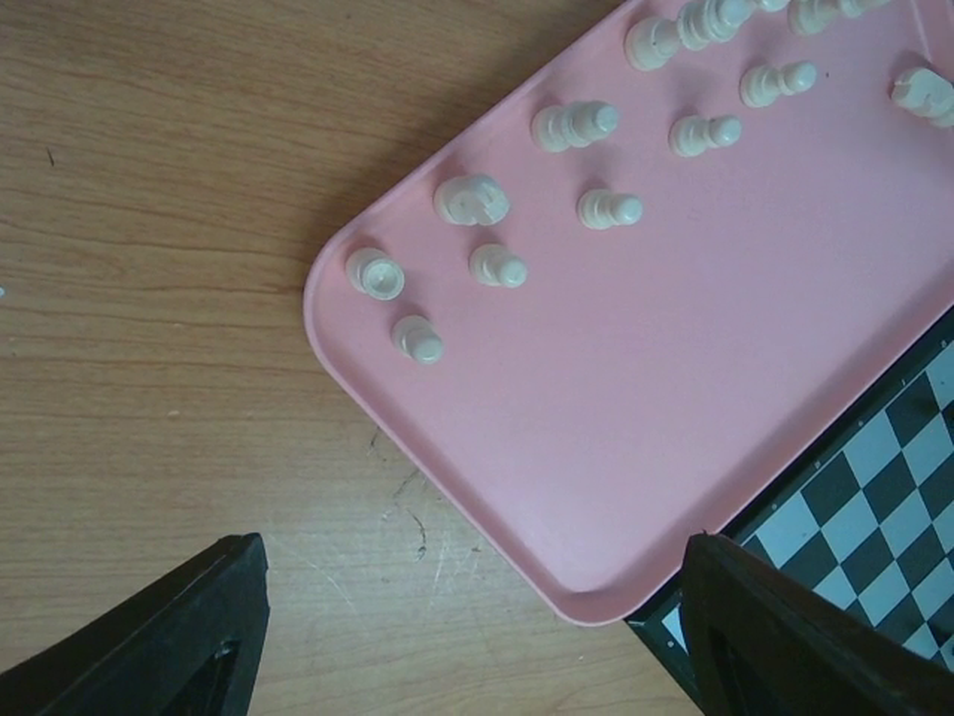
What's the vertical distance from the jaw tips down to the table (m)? The tips are 0.135 m up.
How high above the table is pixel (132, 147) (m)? Its height is 0.000 m.
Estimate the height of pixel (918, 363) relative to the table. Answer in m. Its height is 0.018 m.
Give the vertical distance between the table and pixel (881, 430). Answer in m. It's 0.018 m up.
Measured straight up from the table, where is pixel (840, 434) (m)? It's 0.017 m up.
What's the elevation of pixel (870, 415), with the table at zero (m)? It's 0.018 m up.
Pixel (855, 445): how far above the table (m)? Its height is 0.017 m.
